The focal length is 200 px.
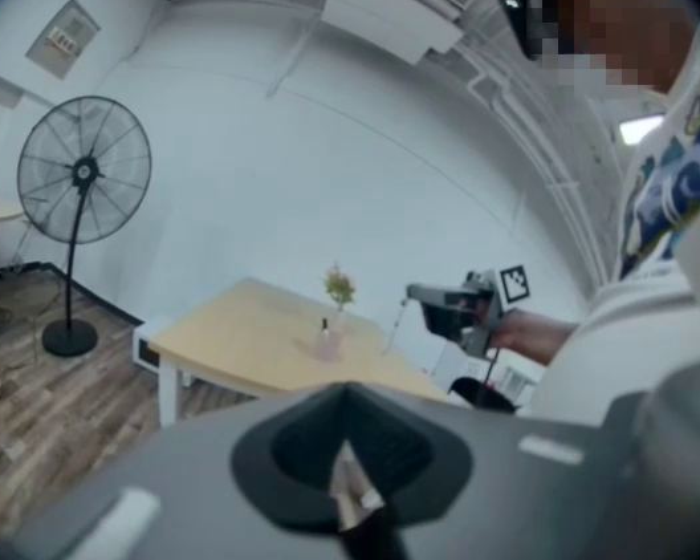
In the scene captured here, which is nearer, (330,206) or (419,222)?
(330,206)

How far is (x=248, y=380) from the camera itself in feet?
1.285

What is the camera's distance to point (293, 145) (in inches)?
48.01

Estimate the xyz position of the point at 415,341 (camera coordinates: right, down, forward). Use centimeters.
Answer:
(58.7, 54.8, 169.4)

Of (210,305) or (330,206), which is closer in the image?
(210,305)

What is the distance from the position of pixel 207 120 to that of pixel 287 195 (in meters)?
0.883

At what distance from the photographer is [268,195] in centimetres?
123.5

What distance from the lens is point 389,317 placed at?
5.193 ft

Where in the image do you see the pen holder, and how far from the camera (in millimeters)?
[325,339], 628 millimeters

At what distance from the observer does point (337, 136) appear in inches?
50.35

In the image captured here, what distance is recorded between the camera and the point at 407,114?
4.521ft

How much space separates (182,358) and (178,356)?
0.011 m

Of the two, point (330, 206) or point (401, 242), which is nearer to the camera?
point (330, 206)

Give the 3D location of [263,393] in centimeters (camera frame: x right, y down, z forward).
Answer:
(-20.3, 26.9, 40.9)

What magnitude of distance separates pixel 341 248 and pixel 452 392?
1.209 meters

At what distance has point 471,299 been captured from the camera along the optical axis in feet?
0.899

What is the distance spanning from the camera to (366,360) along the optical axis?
0.765 metres

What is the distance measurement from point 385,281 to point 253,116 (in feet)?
5.207
